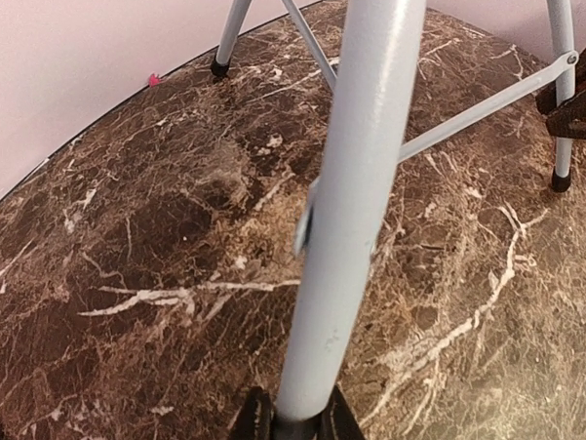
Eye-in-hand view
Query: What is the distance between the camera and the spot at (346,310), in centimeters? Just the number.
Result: 6.0
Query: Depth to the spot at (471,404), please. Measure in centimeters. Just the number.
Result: 15.2
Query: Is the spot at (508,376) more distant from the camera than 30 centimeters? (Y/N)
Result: N.
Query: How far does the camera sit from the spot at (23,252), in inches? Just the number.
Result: 8.1
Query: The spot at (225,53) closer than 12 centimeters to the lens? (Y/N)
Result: N.
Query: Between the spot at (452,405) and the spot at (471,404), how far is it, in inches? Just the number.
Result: 0.5
